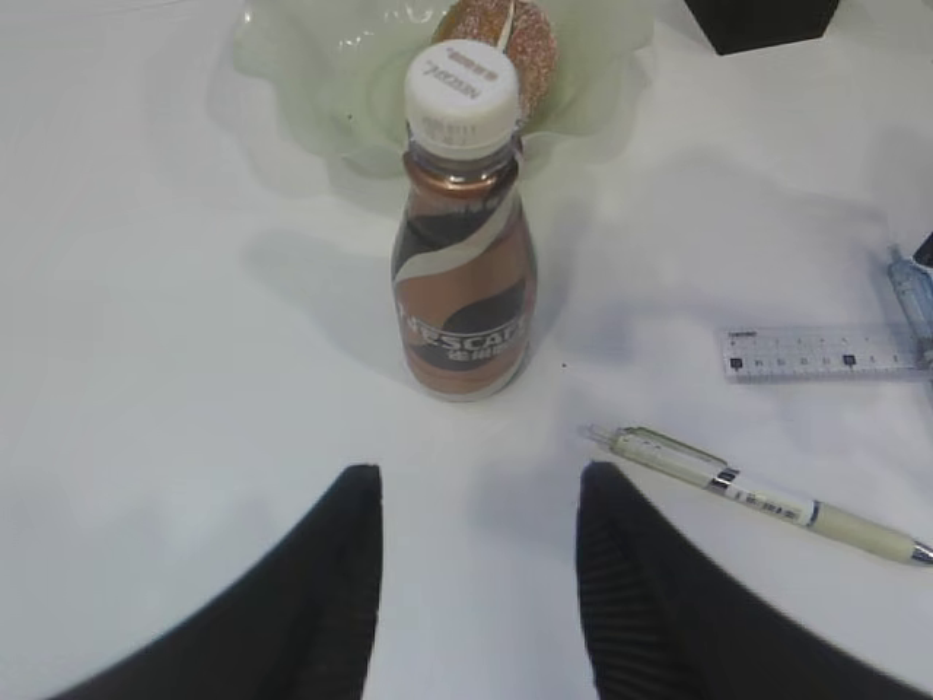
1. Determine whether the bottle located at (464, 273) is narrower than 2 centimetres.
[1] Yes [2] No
2
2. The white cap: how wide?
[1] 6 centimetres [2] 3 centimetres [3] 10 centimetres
2
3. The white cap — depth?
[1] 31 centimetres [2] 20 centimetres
2
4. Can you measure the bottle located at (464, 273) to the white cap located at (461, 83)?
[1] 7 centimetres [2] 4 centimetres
1
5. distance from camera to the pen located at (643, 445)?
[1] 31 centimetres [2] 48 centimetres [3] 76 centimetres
1
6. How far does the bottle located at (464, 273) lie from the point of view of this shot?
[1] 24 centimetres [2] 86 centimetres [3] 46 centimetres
1
